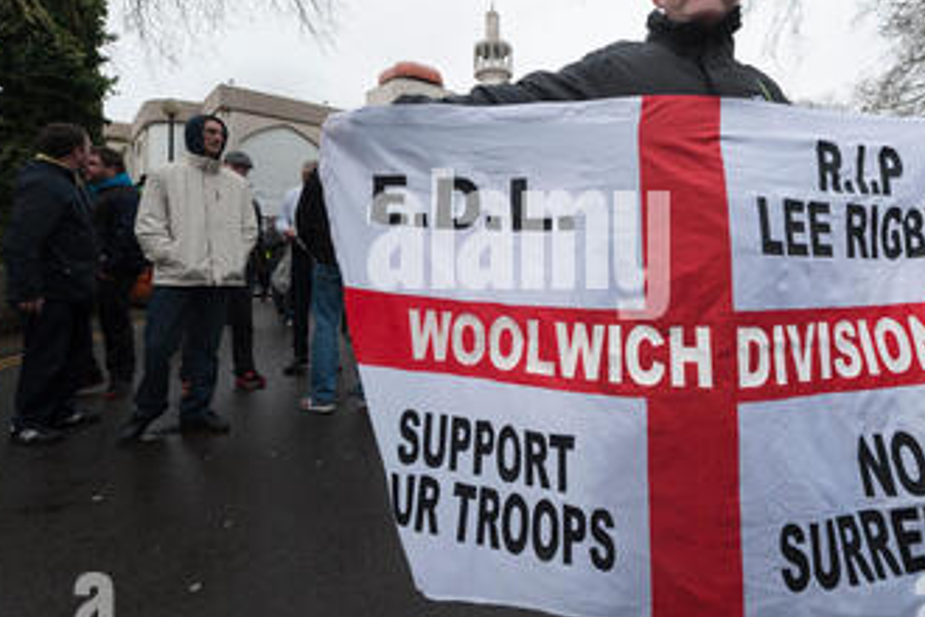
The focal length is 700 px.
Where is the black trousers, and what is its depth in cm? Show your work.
Location: (51, 363)
Endpoints: (32, 427), (68, 301)
Size in the image = sqrt((68 - 32)^2 + (427 - 301)^2) = 131 px
Real size ≈ 63.6 cm
Distance from the camera = focal length * real size / size in the image = 700 * 63.6 / 131 = 339.8 cm
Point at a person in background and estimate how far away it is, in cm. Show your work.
Location: (192, 276)
Endpoints: (155, 438), (208, 116)
Size in the image = sqrt((208 - 155)^2 + (438 - 116)^2) = 326 px
Real size ≈ 157.1 cm
Distance from the camera = focal length * real size / size in the image = 700 * 157.1 / 326 = 337.3 cm
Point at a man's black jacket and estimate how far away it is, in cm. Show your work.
Location: (49, 236)
Endpoints: (43, 158), (54, 298)
Size in the image = sqrt((54 - 43)^2 + (298 - 158)^2) = 140 px
Real size ≈ 67.5 cm
Distance from the camera = focal length * real size / size in the image = 700 * 67.5 / 140 = 337.5 cm
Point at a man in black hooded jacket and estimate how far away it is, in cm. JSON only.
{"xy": [662, 71], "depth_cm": 156.6}
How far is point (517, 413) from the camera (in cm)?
149.9
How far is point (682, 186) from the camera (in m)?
1.503
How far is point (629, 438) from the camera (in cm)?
143.1
